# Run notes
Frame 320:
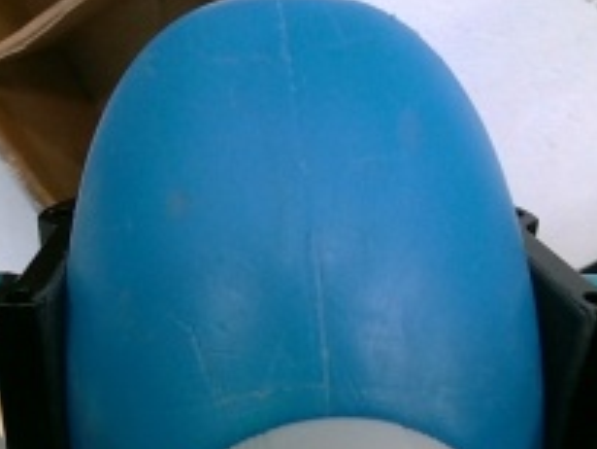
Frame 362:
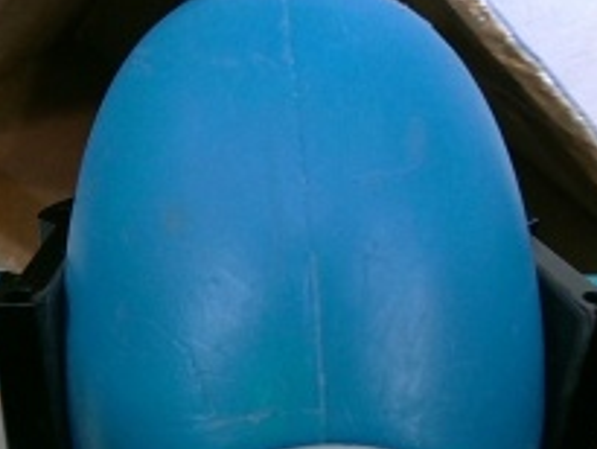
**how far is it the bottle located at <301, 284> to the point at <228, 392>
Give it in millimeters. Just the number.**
14

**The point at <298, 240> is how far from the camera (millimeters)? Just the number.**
73

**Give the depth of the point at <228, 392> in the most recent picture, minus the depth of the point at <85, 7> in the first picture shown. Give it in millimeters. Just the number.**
-182

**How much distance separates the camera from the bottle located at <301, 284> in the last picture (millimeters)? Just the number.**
71

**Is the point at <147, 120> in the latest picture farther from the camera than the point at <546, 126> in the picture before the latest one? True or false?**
False

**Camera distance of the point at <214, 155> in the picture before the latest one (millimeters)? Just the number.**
75

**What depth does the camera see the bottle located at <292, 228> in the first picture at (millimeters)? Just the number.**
72

